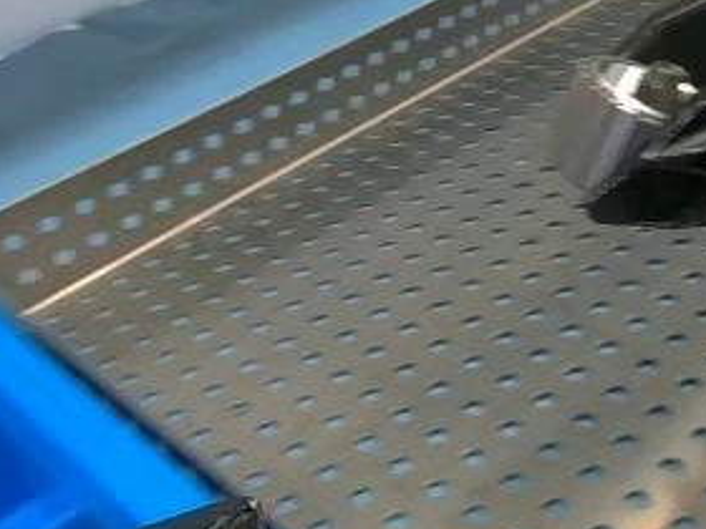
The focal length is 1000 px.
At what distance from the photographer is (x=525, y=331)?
0.314m

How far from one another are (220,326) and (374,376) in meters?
0.066

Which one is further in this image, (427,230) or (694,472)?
(427,230)

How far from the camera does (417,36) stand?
0.467 metres

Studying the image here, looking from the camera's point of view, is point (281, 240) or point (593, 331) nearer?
point (593, 331)

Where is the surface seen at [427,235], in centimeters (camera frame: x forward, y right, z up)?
(37.1, 2.8, 1.0)

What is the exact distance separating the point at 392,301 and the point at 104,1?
1.328ft

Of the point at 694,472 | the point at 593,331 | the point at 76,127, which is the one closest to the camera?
the point at 694,472

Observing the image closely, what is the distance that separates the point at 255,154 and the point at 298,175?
0.019m

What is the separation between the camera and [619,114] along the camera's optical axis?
0.172 meters

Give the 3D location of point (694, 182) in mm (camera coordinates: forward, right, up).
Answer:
(177, 61, 15)

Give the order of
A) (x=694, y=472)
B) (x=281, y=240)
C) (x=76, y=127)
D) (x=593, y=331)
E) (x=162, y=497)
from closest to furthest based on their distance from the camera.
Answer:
(x=162, y=497) → (x=694, y=472) → (x=593, y=331) → (x=281, y=240) → (x=76, y=127)

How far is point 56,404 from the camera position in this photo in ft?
0.778

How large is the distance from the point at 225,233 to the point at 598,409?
0.181 metres

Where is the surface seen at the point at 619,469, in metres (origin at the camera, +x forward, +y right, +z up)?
(0.255, 0.070, -0.054)

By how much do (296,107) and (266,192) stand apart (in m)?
0.041

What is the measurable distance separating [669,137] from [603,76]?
17 mm

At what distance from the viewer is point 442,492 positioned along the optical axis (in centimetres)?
26.4

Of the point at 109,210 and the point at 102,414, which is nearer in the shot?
the point at 102,414

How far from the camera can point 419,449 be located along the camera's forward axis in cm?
27.8

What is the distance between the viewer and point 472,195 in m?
0.387

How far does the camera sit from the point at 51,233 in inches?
15.22

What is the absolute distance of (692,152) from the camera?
0.171m
